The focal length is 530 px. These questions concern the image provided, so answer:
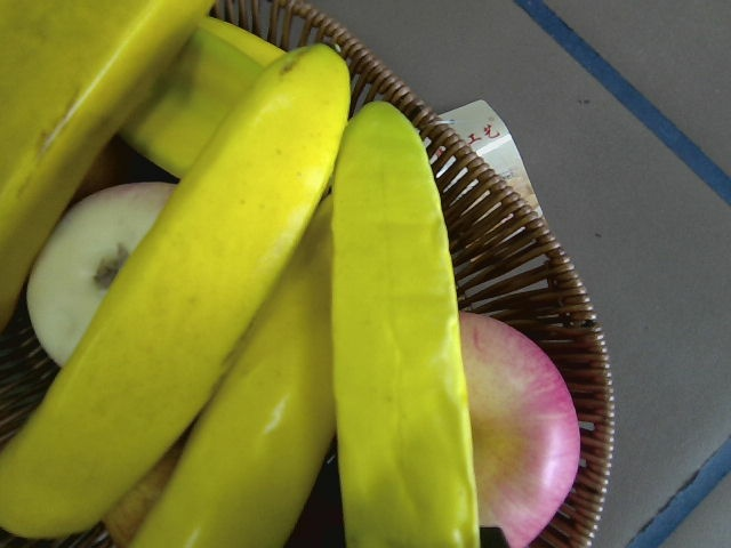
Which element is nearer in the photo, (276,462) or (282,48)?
(276,462)

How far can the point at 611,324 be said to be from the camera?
241mm

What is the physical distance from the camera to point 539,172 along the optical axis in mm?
249

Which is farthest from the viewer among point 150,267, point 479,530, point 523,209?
point 523,209

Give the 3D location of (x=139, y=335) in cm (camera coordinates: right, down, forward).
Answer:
(-5.6, 1.6, 13.0)

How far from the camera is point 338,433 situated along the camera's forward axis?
0.368 ft

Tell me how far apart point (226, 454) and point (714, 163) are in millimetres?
250

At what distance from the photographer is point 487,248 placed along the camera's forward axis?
21.6 cm

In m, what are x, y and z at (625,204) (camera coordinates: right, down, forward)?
(0.121, -0.032, 0.247)

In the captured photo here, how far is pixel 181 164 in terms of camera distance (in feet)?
0.586

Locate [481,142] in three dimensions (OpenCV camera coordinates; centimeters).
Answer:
(5.3, -6.0, 24.4)

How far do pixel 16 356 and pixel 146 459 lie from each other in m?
0.121

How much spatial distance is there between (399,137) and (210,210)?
5.3cm

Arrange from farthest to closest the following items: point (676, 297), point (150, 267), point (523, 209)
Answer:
point (676, 297) > point (523, 209) > point (150, 267)

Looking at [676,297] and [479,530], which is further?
[676,297]

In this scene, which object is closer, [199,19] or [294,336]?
[294,336]

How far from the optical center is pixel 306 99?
0.463ft

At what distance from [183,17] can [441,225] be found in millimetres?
101

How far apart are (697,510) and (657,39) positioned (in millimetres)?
221

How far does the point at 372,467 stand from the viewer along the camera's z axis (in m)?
0.106

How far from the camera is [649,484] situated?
233 millimetres

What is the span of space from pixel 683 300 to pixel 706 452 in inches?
2.68

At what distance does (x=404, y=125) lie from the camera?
148 mm
